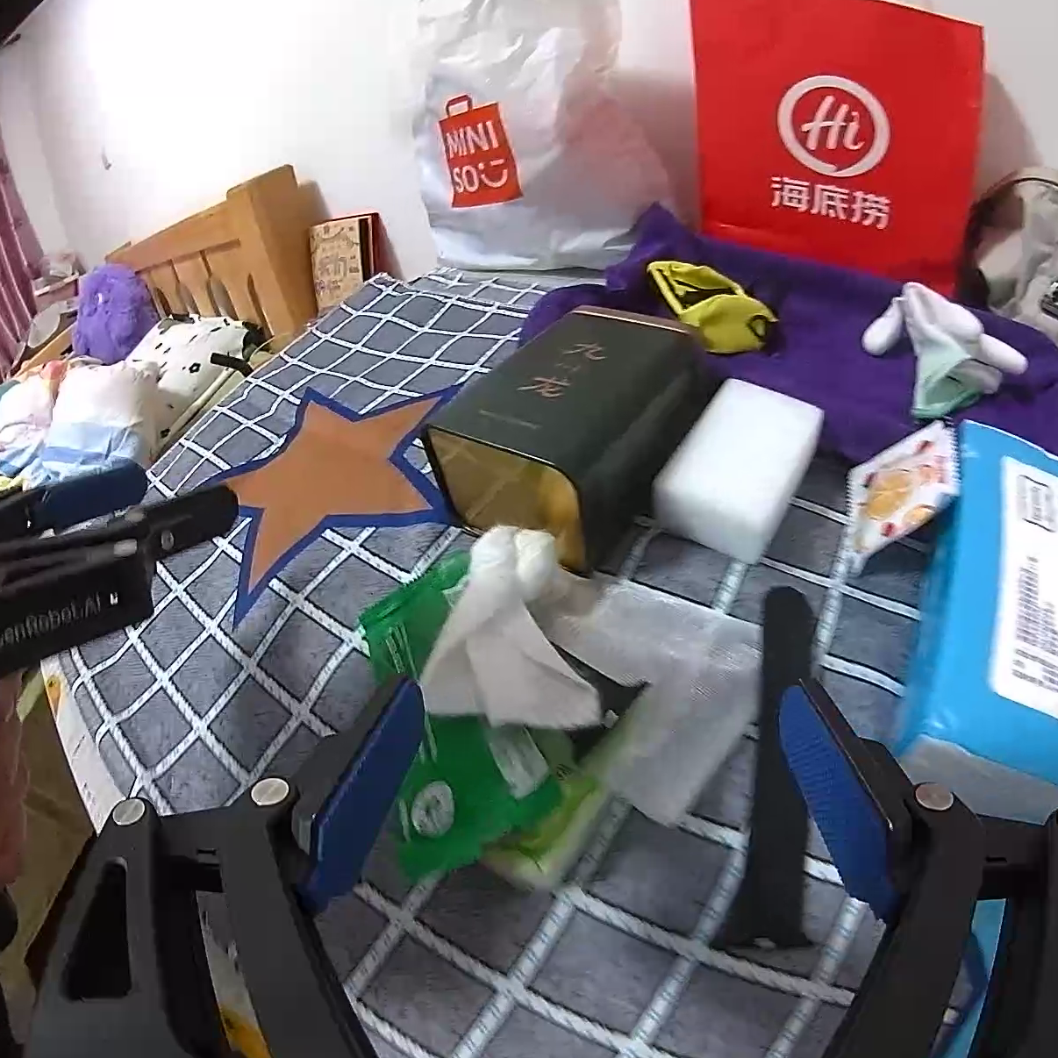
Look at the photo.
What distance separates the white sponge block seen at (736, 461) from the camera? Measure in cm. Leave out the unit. 22.1
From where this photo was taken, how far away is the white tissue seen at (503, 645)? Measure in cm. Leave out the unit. 16.7
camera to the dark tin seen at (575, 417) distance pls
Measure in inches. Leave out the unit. 7.9
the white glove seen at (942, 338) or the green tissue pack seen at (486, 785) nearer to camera green tissue pack
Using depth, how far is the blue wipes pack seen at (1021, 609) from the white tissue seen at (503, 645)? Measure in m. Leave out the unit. 0.170
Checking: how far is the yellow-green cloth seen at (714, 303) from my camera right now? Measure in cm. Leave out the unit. 31.5
